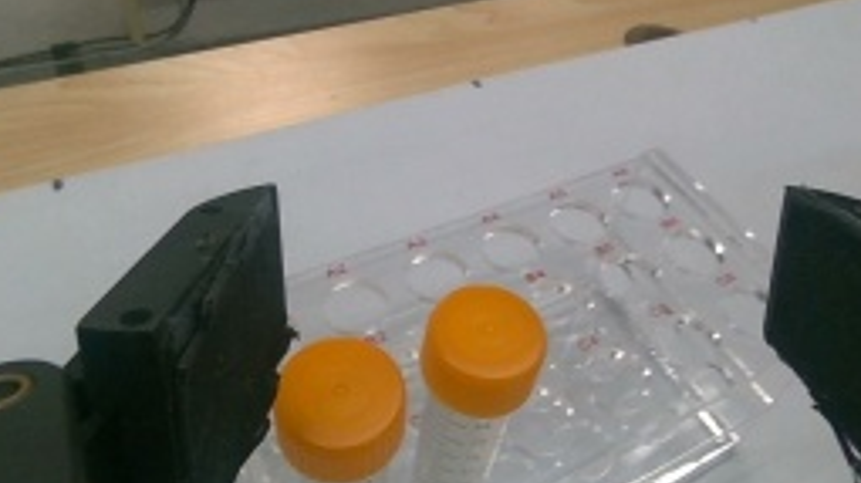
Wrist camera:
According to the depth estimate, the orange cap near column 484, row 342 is 12.2 cm from the camera.
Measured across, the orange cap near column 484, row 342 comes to 2.0 cm.
